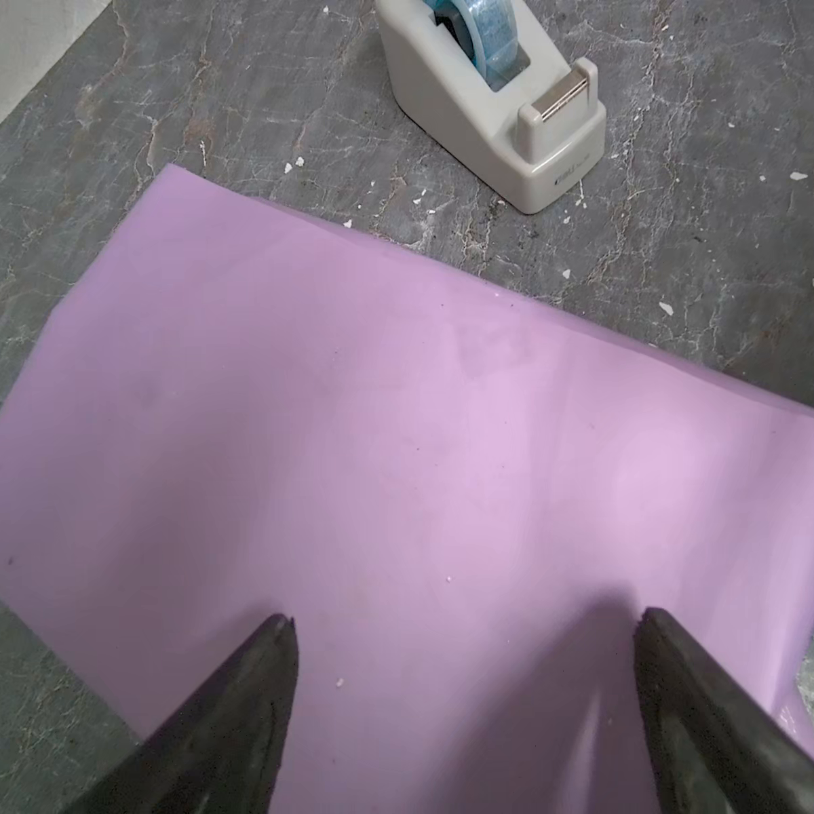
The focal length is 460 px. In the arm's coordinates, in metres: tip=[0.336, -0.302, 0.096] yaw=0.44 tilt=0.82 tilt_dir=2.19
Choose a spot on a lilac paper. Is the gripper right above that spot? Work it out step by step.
Lilac paper: pixel (300, 425)
Spot straight below the gripper: (466, 645)
Error right in the image ≈ -0.043 m
Error up in the image ≈ 0.048 m
Image right, in the arm's axes = (cos(yaw), sin(yaw)) = (cos(0.44), sin(0.44)) = (0.905, 0.426)
Image up, in the arm's axes = (-sin(yaw), cos(yaw)) = (-0.426, 0.905)
Move = error right × image right + error up × image up = -0.043 × (0.905, 0.426) + 0.048 × (-0.426, 0.905) = (-0.059, 0.025) m
New position = tip + move = (0.336, -0.302) + (-0.059, 0.025) = (0.277, -0.277) m
Length of the move = √((-0.059)² + 0.025²) = 0.064 m
Lined up (within 0.02 m)? 0.064 ≥ 0.02, so no
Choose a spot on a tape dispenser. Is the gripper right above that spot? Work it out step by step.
Tape dispenser: pixel (490, 89)
Spot straight below the gripper: (466, 645)
Error right in the image ≈ 0.005 m
Error up in the image ≈ 0.199 m
Image right, in the arm's axes = (cos(yaw), sin(yaw)) = (cos(0.44), sin(0.44)) = (0.905, 0.426)
Image up, in the arm's axes = (-sin(yaw), cos(yaw)) = (-0.426, 0.905)
Move = error right × image right + error up × image up = 0.005 × (0.905, 0.426) + 0.199 × (-0.426, 0.905) = (-0.080, 0.182) m
New position = tip + move = (0.336, -0.302) + (-0.080, 0.182) = (0.256, -0.120) m
Length of the move = √((-0.080)² + 0.182²) = 0.199 m
Lined up (within 0.02 m)? 0.199 ≥ 0.02, so no
